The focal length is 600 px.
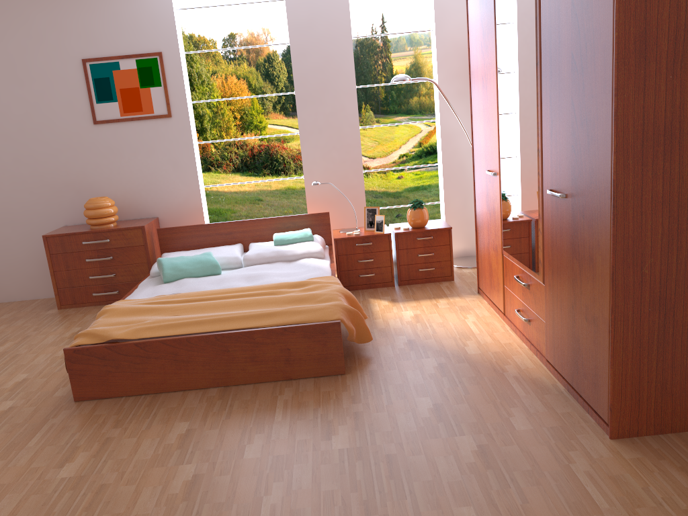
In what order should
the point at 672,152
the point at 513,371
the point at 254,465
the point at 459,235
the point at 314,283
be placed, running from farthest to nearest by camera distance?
1. the point at 459,235
2. the point at 314,283
3. the point at 513,371
4. the point at 254,465
5. the point at 672,152

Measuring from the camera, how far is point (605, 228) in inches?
87.0

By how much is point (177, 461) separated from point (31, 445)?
0.76m

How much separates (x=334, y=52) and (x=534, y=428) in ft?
11.5

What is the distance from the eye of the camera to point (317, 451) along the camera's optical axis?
2.44m

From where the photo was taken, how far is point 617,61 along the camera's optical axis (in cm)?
200

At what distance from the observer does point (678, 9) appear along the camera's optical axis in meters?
1.97

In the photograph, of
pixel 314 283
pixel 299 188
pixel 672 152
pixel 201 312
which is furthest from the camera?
pixel 299 188

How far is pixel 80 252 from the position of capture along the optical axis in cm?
476

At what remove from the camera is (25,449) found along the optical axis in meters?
2.67

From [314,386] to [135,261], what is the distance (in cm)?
242

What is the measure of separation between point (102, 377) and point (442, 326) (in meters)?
1.97

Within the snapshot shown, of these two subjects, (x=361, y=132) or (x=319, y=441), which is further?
(x=361, y=132)

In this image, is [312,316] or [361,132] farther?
[361,132]

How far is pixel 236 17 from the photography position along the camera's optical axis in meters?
6.73

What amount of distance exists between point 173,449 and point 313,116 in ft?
10.5

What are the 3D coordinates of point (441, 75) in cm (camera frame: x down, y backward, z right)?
(-152, -496, 81)

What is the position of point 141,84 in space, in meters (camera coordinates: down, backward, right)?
(-1.42, -4.87, -1.66)

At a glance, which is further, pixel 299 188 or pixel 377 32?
pixel 299 188

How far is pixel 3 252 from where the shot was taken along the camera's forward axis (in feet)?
16.9

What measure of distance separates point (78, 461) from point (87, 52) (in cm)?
353

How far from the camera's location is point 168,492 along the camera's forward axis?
226 cm

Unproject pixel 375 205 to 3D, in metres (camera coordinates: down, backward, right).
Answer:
(-0.63, -7.21, 0.39)
